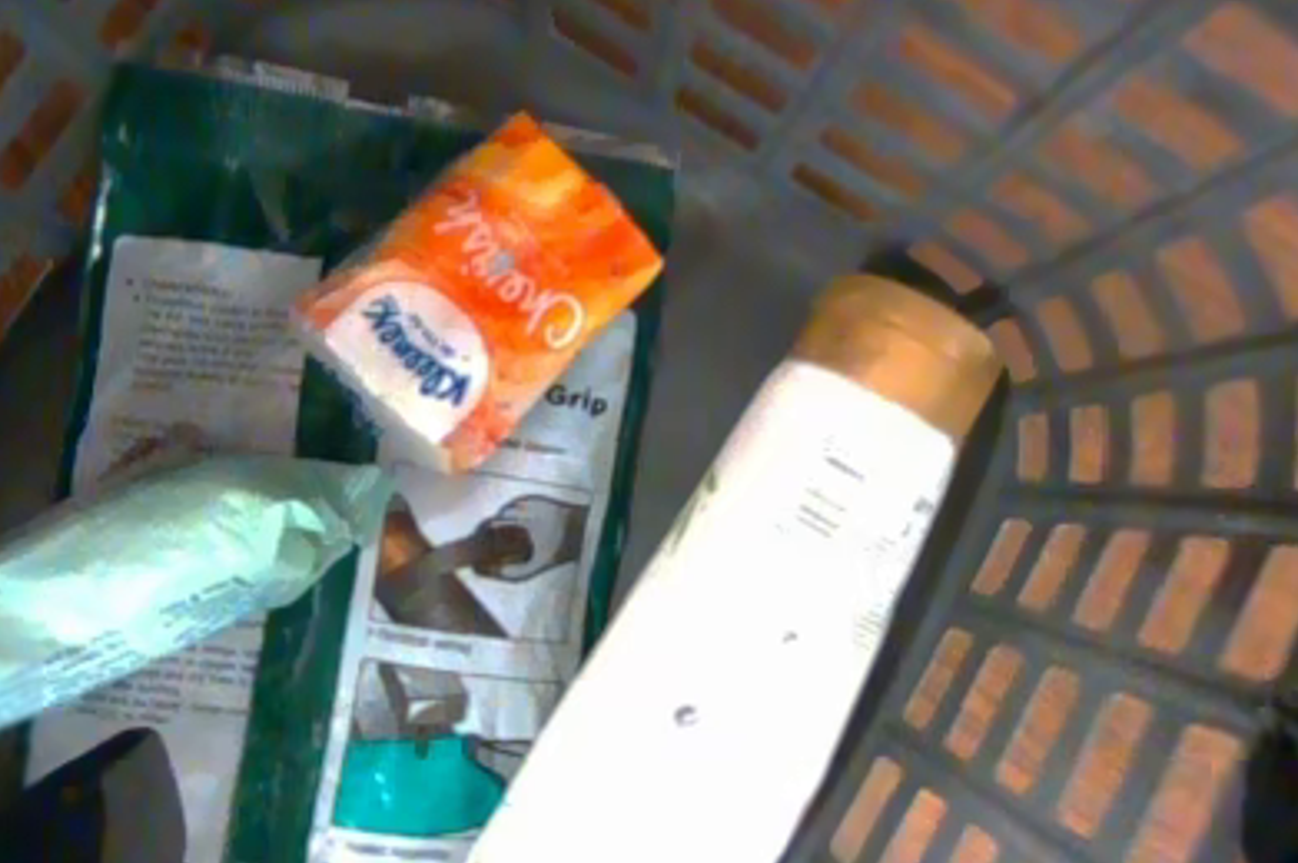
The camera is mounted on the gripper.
**Question:** From this vantage point, how far off is the shiny gold cap at 884,336?
**Answer:** About 25.6 cm

**Question:** Report the longest visible dimension of the shiny gold cap at 884,336.
**Answer:** About 4.7 cm

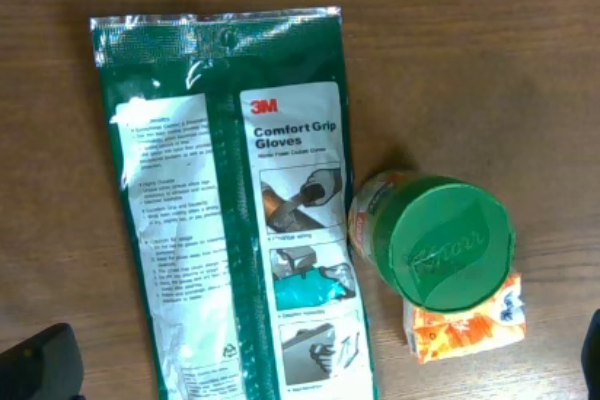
**Question:** From this vantage point, how far off is the packet at 225,83?
**Answer:** About 27.2 cm

**Question:** Report the longest visible dimension of the green-lidded jar at 431,230.
**Answer:** About 8.8 cm

